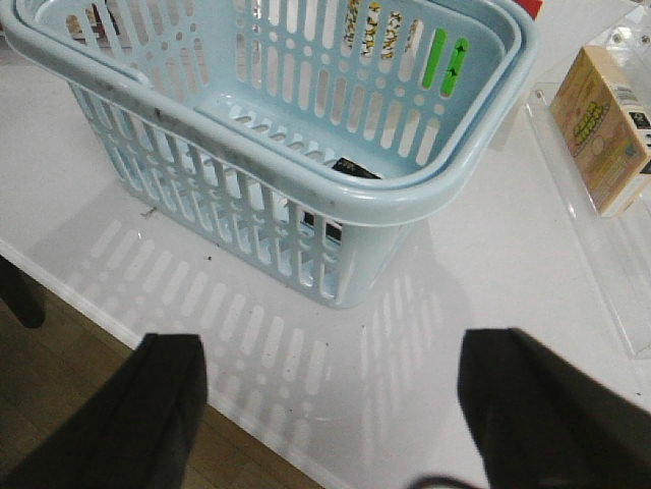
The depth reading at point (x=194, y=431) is 10.0 cm.
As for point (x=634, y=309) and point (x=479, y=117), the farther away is point (x=634, y=309).
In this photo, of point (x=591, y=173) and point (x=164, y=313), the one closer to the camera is point (x=164, y=313).
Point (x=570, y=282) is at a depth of 44.3 cm.
